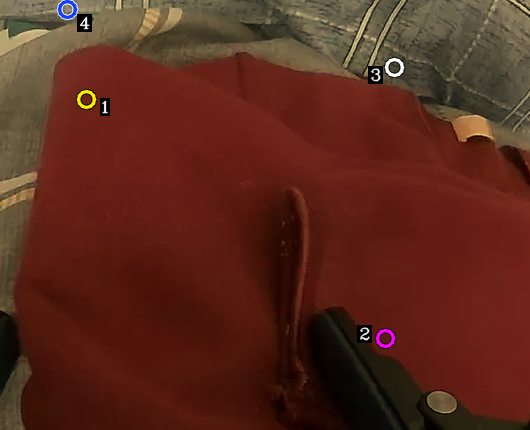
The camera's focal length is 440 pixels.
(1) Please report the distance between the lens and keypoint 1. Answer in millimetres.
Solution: 136 millimeters
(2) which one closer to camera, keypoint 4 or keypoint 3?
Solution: Keypoint 4
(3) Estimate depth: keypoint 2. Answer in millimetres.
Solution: 129 millimeters
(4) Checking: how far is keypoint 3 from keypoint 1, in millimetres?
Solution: 251 millimeters
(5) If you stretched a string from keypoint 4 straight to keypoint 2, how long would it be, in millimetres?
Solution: 268 millimeters
